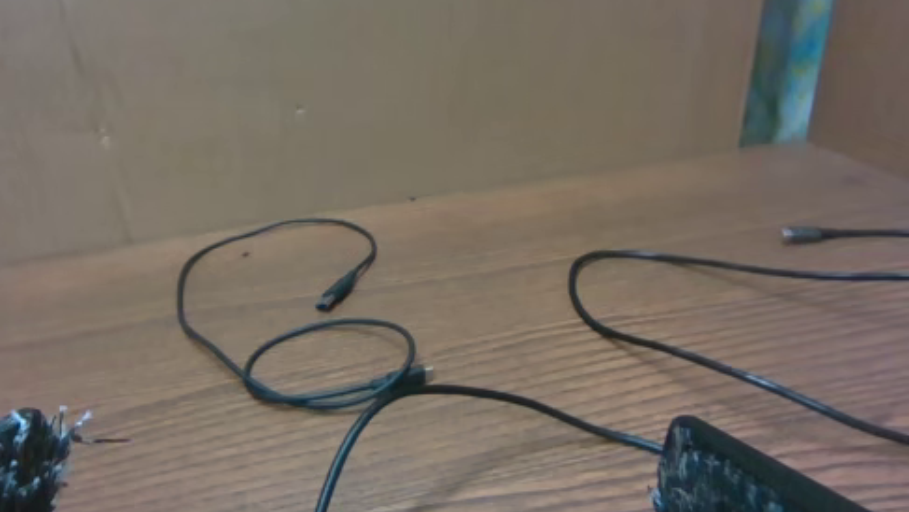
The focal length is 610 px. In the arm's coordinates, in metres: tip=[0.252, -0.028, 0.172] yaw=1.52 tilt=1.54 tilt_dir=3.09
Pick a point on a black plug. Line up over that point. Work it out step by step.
Black plug: at (338, 292)
Spot straight below the gripper: below the image
Error right in the image ≈ -0.048 m
Error up in the image ≈ 0.338 m
Image right, in the arm's axes = (cos(yaw), sin(yaw)) = (cos(1.52), sin(1.52)) = (0.051, 0.999)
Image up, in the arm's axes = (-sin(yaw), cos(yaw)) = (-0.999, 0.051)
Move = error right × image right + error up × image up = -0.048 × (0.051, 0.999) + 0.338 × (-0.999, 0.051) = (-0.340, -0.031) m
Target = tip + move = (0.252, -0.028) + (-0.340, -0.031) = (-0.088, -0.059) m
Length of the move = √((-0.340)² + (-0.031)²) = 0.341 m
Lined up before moving (within 0.02 m)? 0.341 ≥ 0.02, so no
